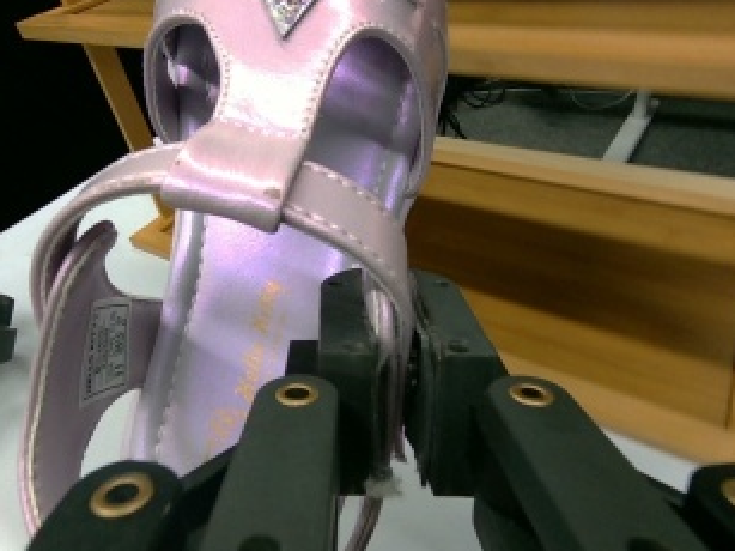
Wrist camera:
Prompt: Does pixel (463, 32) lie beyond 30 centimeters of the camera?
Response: No.

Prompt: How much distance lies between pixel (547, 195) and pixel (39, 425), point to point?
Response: Roughly 40.1 centimeters.

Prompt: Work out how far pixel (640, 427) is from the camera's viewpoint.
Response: Roughly 26.5 centimeters.

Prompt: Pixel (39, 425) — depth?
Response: Roughly 9.3 centimeters.

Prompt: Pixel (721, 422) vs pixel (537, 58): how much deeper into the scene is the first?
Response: Roughly 8.8 centimeters.

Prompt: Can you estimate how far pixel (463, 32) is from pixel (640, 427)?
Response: Roughly 20.6 centimeters.

